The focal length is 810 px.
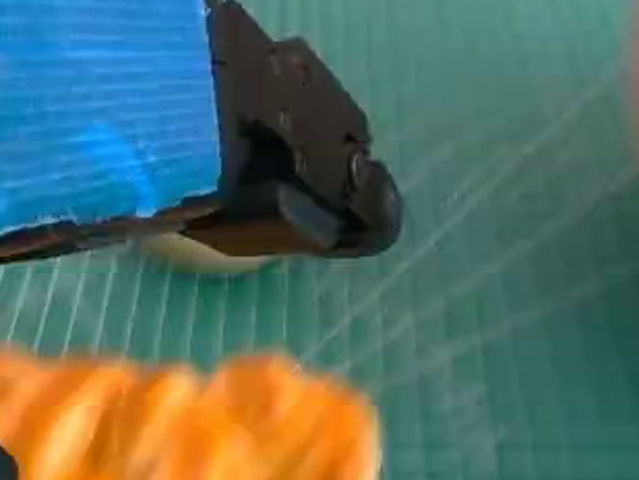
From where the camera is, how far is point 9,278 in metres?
0.256

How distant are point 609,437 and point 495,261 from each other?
0.066 meters

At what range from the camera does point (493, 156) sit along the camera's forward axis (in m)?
0.297

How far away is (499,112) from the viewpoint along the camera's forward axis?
1.031 ft

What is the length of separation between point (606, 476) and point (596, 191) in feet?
0.353

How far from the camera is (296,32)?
34.9 cm

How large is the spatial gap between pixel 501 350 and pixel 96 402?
12.0 centimetres

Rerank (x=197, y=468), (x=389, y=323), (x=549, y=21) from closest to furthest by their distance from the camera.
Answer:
(x=197, y=468), (x=389, y=323), (x=549, y=21)

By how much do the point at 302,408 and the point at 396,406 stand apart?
4.9 centimetres

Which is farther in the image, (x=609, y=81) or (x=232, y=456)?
(x=609, y=81)

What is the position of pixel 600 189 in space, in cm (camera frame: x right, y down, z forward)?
(9.3, -1.6, 28.7)

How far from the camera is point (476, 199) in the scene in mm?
282

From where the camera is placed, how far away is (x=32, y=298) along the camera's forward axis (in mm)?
250

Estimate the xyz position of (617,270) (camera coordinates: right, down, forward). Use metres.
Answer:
(0.091, 0.010, 0.262)

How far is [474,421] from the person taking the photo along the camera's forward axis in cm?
22.2

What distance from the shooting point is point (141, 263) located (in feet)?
0.856

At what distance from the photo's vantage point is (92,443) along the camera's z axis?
0.565ft

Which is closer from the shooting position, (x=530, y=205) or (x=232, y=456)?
(x=232, y=456)

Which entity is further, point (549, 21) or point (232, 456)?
point (549, 21)

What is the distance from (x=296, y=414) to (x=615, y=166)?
0.544 ft

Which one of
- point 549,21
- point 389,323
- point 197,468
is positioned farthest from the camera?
point 549,21

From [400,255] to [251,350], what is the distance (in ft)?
0.195

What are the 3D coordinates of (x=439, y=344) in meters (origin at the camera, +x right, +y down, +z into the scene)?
(0.035, 0.031, 0.240)
